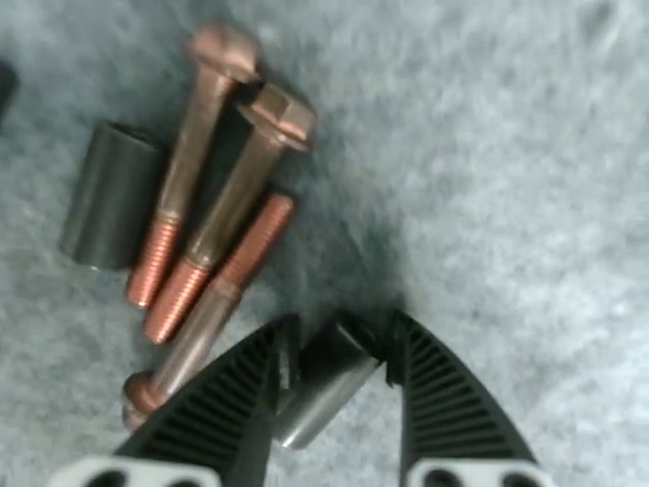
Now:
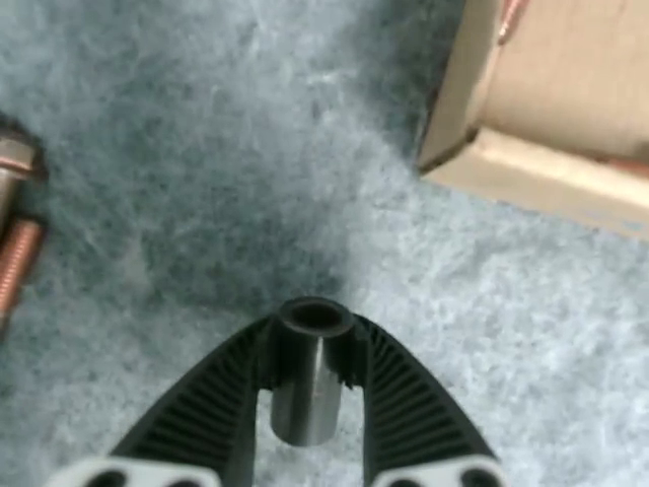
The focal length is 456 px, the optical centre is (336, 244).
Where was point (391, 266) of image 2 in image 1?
out of view
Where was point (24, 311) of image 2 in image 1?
[257, 292]
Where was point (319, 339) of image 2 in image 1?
moved
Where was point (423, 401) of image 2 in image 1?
on the gripper
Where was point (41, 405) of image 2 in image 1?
hidden
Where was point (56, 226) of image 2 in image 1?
[310, 206]
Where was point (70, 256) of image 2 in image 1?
[319, 240]
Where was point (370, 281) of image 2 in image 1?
out of view
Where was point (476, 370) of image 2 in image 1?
out of view
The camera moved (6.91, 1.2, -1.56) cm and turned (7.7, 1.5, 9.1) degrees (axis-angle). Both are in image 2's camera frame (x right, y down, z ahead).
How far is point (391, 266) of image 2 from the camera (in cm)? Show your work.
Same point in image 1: out of view, so can't triangulate
Estimated depth: about 12.7 cm
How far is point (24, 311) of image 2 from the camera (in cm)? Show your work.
Same point in image 1: (257, 292)
Lens distortion: small
With the camera's turn undone = (257, 292) rotated by (-7.7, -1.5, -9.1) degrees = (256, 369)
Shift in x = 256 - 24 = 232 px
Pixels from centre = 256 - 336 = -80 px
Depth = (focal length * move right - pixels from centre * move ahead) / shift = (456 * 6.91 - (-80) * (-1.56)) / 232 = (3150.96 - 124.8) / 232 = 3026.16 / 232 = 13.0 cm
